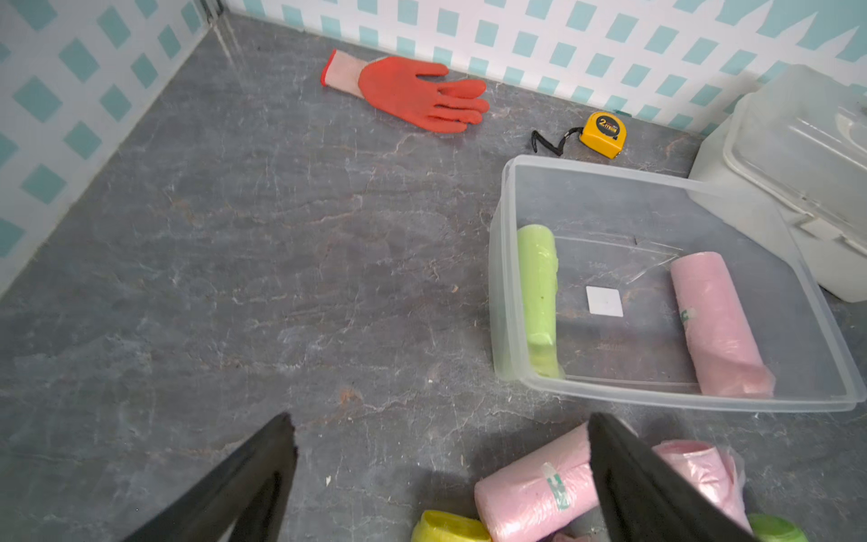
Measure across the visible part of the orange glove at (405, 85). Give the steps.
Actual size: about 22.3 cm
Edge pixels: (332, 55), (481, 116)
Apparent size = sqrt((481 - 332)^2 + (116 - 55)^2) = 161 px
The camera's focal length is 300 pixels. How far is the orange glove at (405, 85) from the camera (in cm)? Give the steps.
Depth = focal length * actual size / apparent size = 300 * 22.3 / 161 = 41.6 cm
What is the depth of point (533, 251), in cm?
29.7
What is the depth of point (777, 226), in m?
0.39
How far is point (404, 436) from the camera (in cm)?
26.3
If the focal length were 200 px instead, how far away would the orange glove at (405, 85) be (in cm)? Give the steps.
Depth = focal length * actual size / apparent size = 200 * 22.3 / 161 = 27.7 cm
